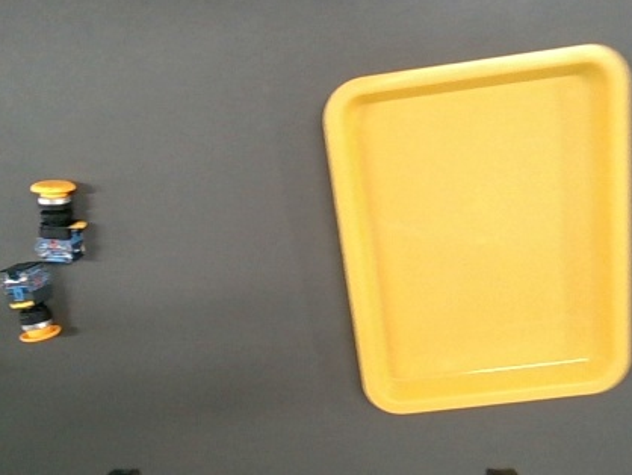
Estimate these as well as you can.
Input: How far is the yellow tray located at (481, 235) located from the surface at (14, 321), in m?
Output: Roughly 0.509m in a straight line.
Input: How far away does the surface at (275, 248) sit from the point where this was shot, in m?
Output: Roughly 0.600m.
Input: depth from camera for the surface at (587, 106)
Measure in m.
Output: 0.537m.
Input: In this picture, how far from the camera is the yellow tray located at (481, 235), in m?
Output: 0.574m.
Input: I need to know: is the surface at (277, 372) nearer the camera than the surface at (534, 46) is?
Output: No
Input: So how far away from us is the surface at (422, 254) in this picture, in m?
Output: 0.584m or so.
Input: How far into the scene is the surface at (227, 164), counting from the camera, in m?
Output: That's 0.585m.
